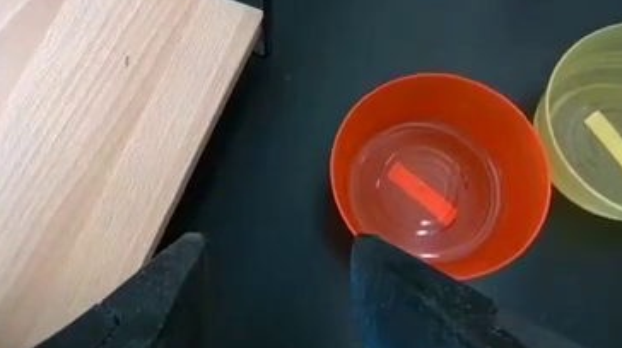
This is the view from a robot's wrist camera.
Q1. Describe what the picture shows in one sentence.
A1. Two dark gripper fingers are held apart over a black surface, with a light wooden board on the left and a red-orange bowl and a pale yellow bowl on the right, each holding a small strip of a similar colour.

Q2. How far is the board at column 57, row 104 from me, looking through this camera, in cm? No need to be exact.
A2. 34

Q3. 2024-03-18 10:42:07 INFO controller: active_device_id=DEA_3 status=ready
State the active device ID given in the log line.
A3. DEA_3

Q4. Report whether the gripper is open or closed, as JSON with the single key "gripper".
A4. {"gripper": "open"}

